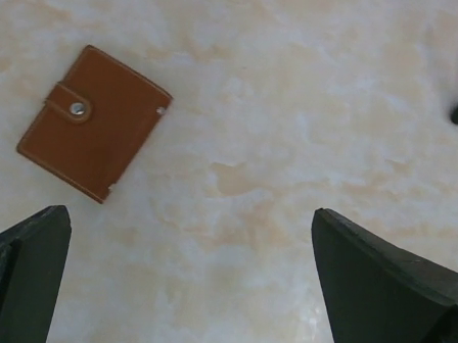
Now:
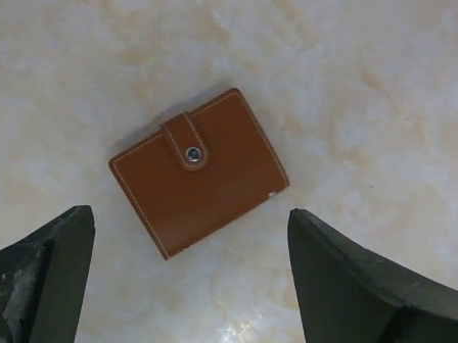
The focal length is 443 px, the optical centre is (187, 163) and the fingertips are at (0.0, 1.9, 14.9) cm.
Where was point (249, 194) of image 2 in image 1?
[145, 121]
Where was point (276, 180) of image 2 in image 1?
[161, 100]
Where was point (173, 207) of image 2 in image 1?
[82, 157]
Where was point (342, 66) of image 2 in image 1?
out of view
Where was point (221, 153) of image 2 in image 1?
[101, 98]
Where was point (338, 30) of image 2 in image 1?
out of view
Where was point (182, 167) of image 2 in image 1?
[73, 122]
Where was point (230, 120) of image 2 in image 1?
[102, 74]
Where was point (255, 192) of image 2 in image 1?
[148, 117]
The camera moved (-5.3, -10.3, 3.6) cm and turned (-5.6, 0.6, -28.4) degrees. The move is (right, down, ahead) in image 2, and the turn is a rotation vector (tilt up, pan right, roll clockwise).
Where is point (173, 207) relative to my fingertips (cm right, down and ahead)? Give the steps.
Same point in image 1: (82, 157)
Lens distortion: small
With the camera's turn undone = (82, 157) rotated by (5.6, -0.6, 28.4) degrees = (102, 64)
Parallax in y = 64 - 207 = -143 px
Pixels from centre = 64 - 163 = -99 px
Depth = (focal length * move down - pixels from centre * move ahead) / parallax = (443 * (-10.3) - (-99) * 3.6) / (-143) = (-4562.9 - (-356.4)) / (-143) = -4206.5 / (-143) = 29.4 cm
Right of the camera = (x - centre x) * depth / focal length = (173 - 187) * 29.4 / 443 = -0.9 cm
Down from the camera = (y - centre y) * depth / focal length = (207 - 163) * 29.4 / 443 = 2.9 cm
From the fingertips = (right, down, depth) - fingertips = (-0.9, 2.9, 29.4) - (0.0, 1.9, 14.9) = (-0.9, 1.0, 14.5) cm
Between the fingers? no
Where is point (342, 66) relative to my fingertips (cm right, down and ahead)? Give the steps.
Same point in image 1: out of view, so can't triangulate
Depth by eye ~ 33.3 cm
Right of the camera = (x - centre x) * depth / focal length = (342 - 187) * 33.3 / 443 = 11.7 cm
Down from the camera = (y - centre y) * depth / focal length = (66 - 163) * 33.3 / 443 = -7.3 cm
From the fingertips = (right, down, depth) - fingertips = (11.7, -7.3, 33.3) - (0.0, 1.9, 14.9) = (11.7, -9.2, 18.4) cm
Between the fingers? no
